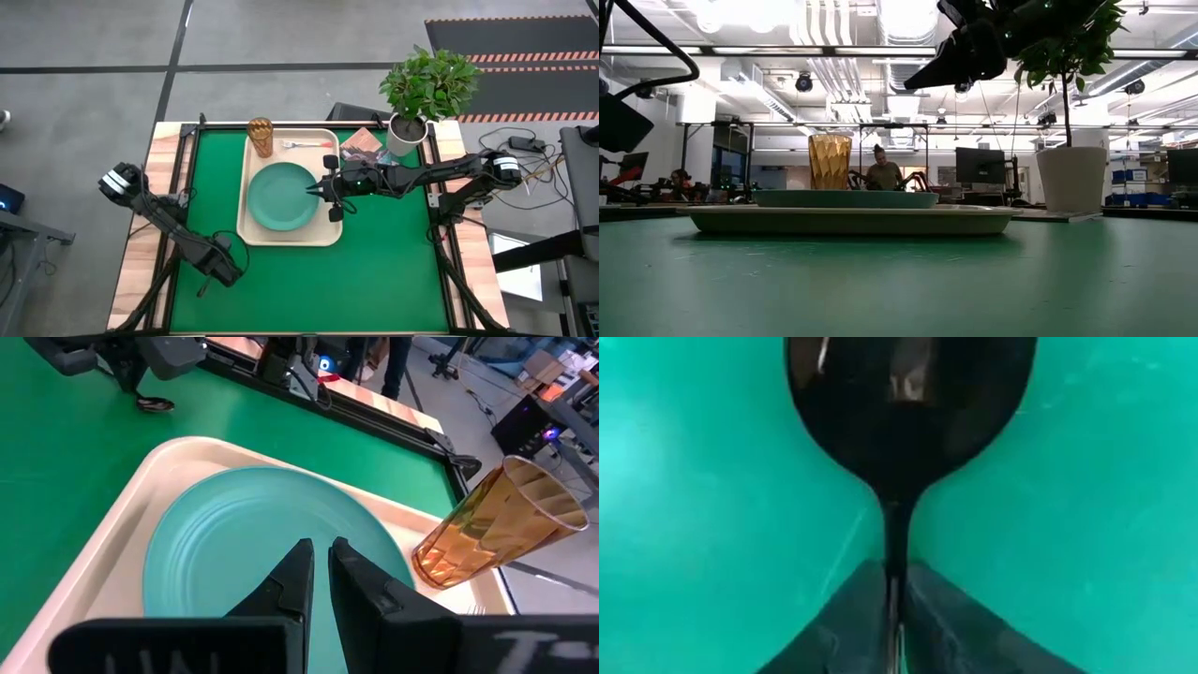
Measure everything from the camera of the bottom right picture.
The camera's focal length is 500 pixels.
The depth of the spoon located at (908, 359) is 0.09 meters.
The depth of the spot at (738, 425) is 0.10 meters.
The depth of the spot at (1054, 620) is 0.12 meters.
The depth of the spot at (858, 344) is 0.09 meters.
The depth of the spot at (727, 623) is 0.12 meters.
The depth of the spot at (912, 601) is 0.09 meters.
